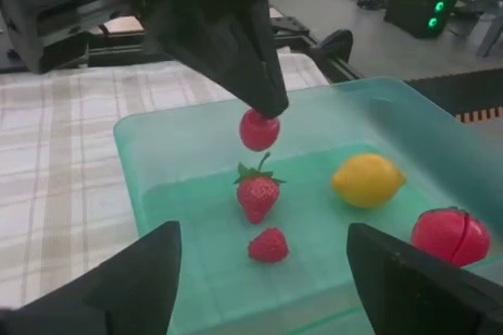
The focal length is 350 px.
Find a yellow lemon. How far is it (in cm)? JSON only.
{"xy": [367, 180], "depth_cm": 26.8}
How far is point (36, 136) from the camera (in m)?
0.344
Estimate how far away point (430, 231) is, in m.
0.238
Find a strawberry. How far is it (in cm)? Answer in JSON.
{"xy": [267, 248], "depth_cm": 23.8}
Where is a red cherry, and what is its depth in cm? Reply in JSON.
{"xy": [259, 127], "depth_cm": 19.9}
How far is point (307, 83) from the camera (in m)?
0.440
